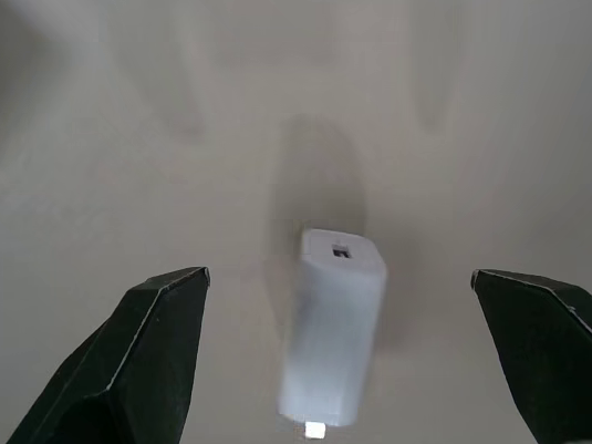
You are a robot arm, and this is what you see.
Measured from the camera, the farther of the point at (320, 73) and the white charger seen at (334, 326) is the point at (320, 73).
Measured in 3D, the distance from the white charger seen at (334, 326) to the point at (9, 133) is 4.7 inches.
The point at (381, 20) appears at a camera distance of 5.3 inches.
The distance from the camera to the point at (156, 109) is 5.5 inches.
